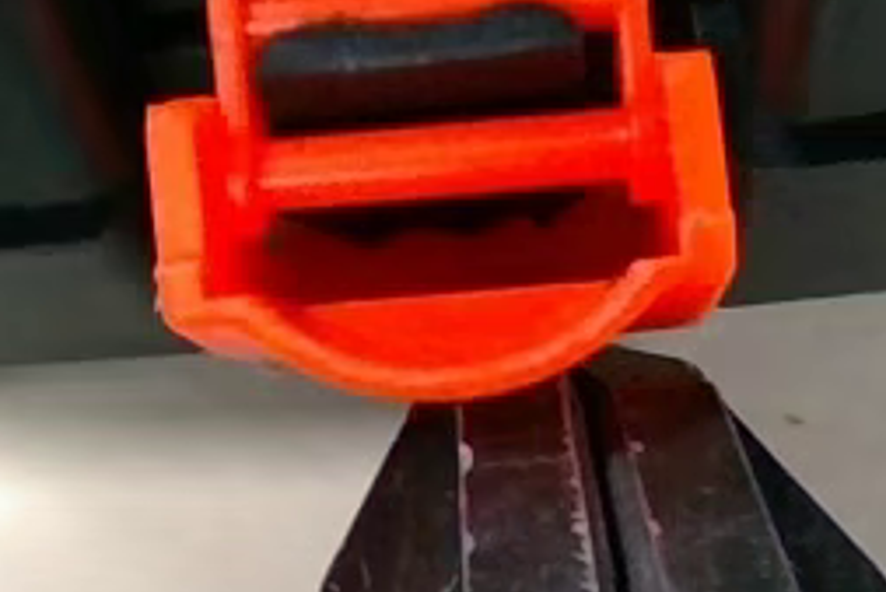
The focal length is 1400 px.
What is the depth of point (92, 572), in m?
0.102
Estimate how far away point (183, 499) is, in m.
0.103
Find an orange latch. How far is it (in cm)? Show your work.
Location: (460, 253)
Endpoints: (156, 201), (724, 143)
Apparent size = √((724 - 156)² + (201 - 143)²) = 571 px
Actual size ≈ 2.7 cm
Distance = focal length × actual size / apparent size = 1400 × 2.7 / 571 = 6.6 cm
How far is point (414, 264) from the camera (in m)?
0.072
